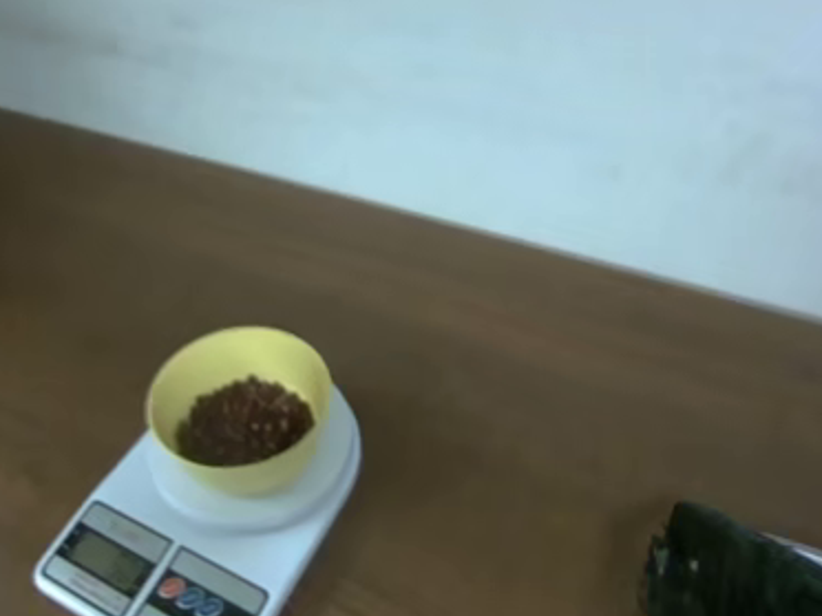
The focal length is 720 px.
Question: To grasp the bowl near (233, 354), what opening width is needed? A rough figure will do. Reply in plain English.
Answer: 12 cm wide.

Question: Is it the bowl near (233, 354) or the white scale near (175, 564) that's farther from the camera? Reply in plain English.
Answer: I'd go with the bowl.

